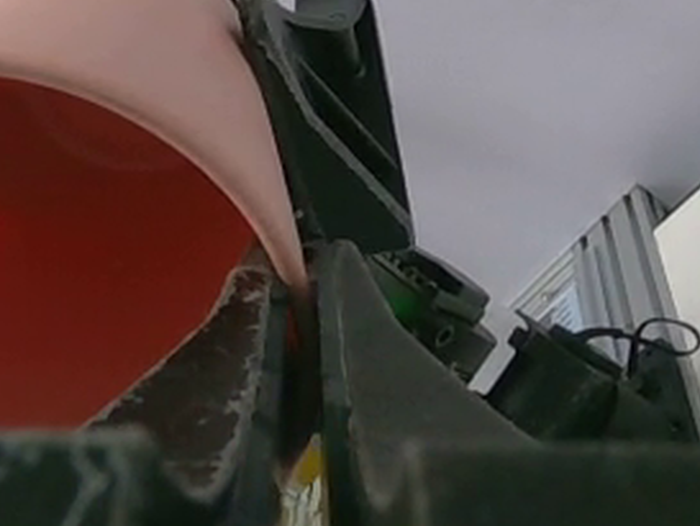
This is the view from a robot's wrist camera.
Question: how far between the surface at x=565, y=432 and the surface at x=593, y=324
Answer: 24.6 centimeters

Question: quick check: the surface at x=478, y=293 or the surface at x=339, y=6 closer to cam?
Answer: The surface at x=339, y=6

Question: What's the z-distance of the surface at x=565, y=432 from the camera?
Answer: 63.4 centimeters

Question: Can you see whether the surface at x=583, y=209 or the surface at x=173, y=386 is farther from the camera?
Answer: The surface at x=583, y=209

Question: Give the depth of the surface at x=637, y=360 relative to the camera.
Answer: 75.5 centimeters

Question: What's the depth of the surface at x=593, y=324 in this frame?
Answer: 86.3 centimeters

